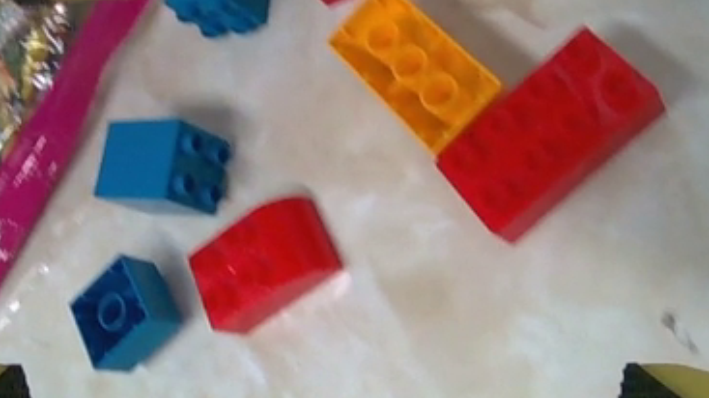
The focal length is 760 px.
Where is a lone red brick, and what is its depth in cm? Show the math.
Position in the image: (267, 259)
Endpoints: (203, 302), (323, 224)
Apparent size = √((323 - 203)² + (302 - 224)²) = 143 px
True size ≈ 5.1 cm
Distance from the camera = focal length · true size / apparent size = 760 · 5.1 / 143 = 27.1 cm
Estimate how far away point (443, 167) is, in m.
0.24
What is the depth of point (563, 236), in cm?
23.5
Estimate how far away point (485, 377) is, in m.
0.23
